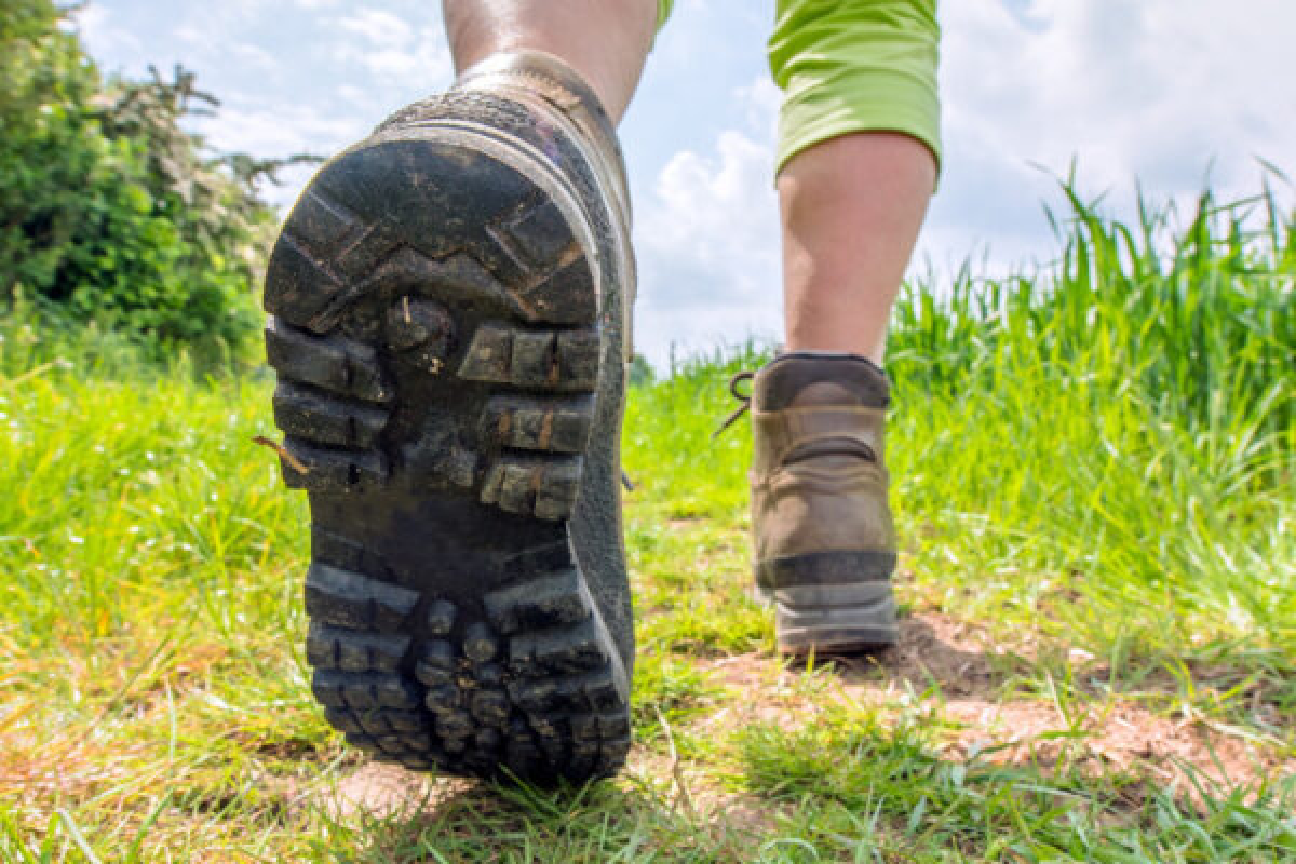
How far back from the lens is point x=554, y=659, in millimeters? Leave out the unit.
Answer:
509
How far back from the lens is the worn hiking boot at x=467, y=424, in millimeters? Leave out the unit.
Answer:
493
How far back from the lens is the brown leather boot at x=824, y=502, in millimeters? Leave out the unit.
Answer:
740
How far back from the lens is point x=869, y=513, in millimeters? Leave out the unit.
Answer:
745
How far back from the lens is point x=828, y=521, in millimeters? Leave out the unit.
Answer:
737
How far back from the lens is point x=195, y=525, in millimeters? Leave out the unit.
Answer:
882
